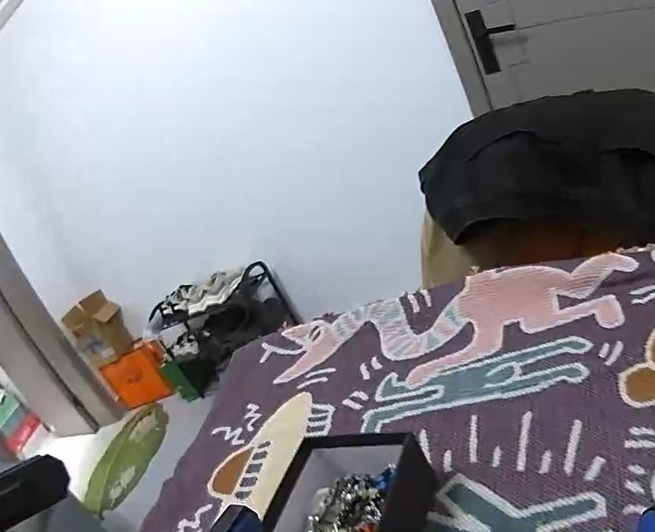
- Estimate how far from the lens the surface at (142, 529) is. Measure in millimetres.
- 448 millimetres from the camera.
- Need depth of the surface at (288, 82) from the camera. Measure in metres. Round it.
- 1.75 metres or so.
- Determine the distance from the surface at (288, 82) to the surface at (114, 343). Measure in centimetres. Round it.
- That's roughly 164 centimetres.
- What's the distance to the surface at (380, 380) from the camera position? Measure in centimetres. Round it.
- It's about 51 centimetres away.
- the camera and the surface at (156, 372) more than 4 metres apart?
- no
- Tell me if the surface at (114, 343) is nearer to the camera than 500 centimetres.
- yes
